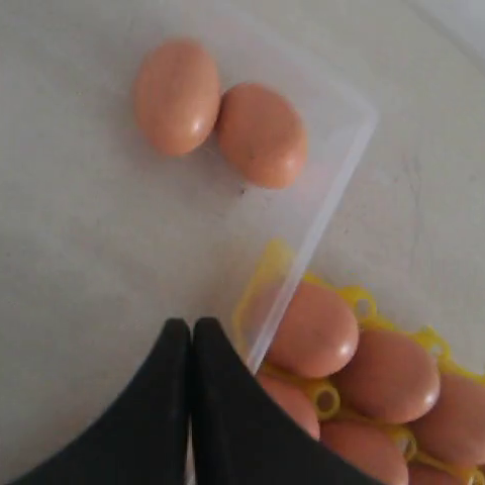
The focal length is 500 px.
Before I do anything, I need to know how wide the brown egg located at (176, 88) is. -> about 40 millimetres
Please tell me the depth of the brown egg located at (176, 88) as seen from the camera. -> about 224 millimetres
